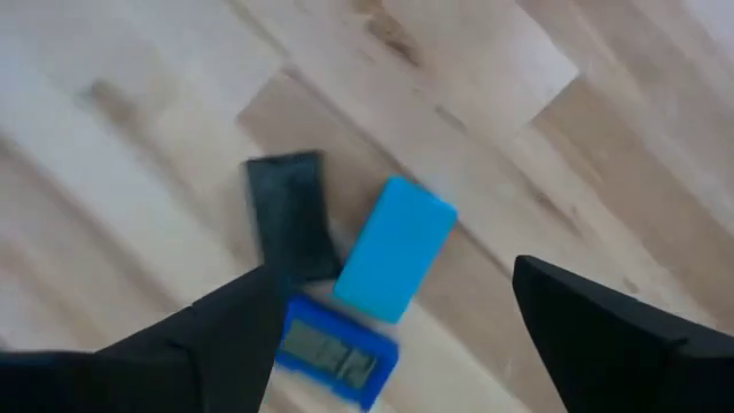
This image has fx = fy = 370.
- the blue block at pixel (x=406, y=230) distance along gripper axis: 6 cm
